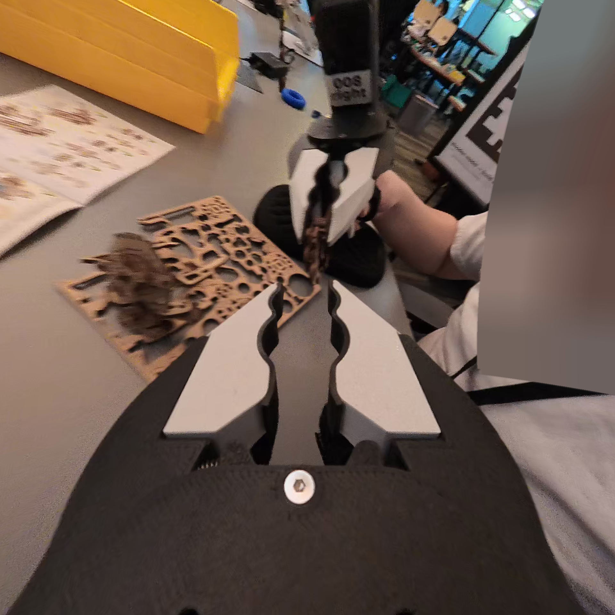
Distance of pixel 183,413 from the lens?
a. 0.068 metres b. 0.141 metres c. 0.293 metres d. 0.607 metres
a
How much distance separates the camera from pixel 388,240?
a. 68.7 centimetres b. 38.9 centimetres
b
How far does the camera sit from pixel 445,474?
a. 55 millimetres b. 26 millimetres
a
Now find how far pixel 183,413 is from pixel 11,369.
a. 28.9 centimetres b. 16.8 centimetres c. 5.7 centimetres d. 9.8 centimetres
b
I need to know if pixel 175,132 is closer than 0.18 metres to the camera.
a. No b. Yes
a
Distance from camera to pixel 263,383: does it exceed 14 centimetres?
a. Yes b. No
b
